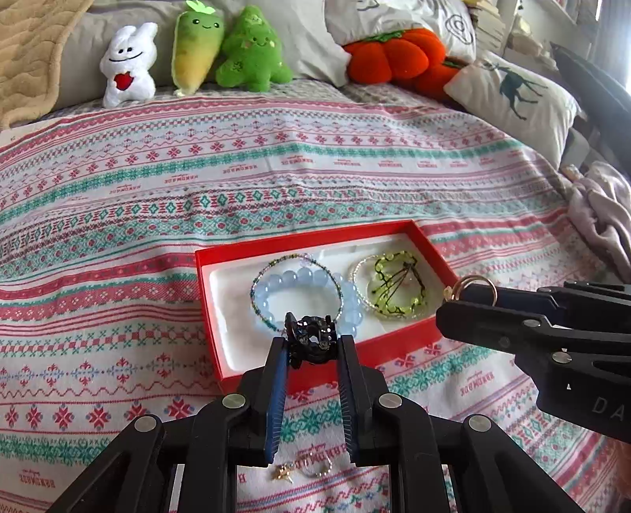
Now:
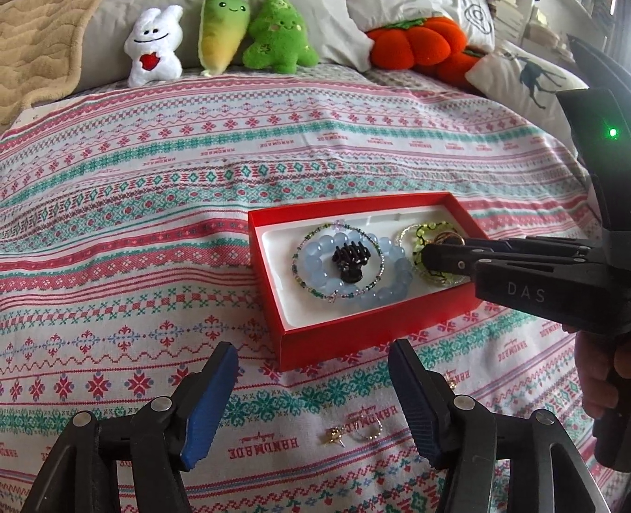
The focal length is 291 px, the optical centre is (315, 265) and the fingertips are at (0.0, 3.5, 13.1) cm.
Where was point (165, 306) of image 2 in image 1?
[121, 343]
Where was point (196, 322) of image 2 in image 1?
[148, 360]
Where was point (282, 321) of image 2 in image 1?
[221, 367]
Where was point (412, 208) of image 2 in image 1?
[370, 238]
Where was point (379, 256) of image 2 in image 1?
[336, 289]
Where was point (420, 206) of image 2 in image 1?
[380, 236]
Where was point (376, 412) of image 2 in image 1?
[326, 450]
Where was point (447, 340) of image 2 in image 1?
[403, 377]
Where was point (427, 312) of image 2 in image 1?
[384, 346]
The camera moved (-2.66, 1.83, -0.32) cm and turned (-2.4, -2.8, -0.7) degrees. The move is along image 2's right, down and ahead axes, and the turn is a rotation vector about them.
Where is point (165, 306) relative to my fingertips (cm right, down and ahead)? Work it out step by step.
Match in image 1: (121, 343)
Lens distortion: too large to triangulate
Depth by eye ≈ 18.0 cm
Right of the camera ≈ -10.3 cm
Down from the camera ≈ 2.8 cm
From the fingertips = (right, down, depth) - fingertips = (-10.3, 2.8, 18.0) - (0.0, 3.5, 13.1) = (-10.3, -0.7, 4.9) cm
Is that point where the fingertips would close? no
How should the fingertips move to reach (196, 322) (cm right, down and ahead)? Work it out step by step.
Match in image 1: (148, 360)
Lens distortion: too large to triangulate
Depth by eye ≈ 17.7 cm
Right of the camera ≈ -7.8 cm
Down from the camera ≈ 3.7 cm
From the fingertips = (right, down, depth) - fingertips = (-7.8, 3.7, 17.7) - (0.0, 3.5, 13.1) = (-7.8, 0.2, 4.6) cm
Is that point where the fingertips would close? no
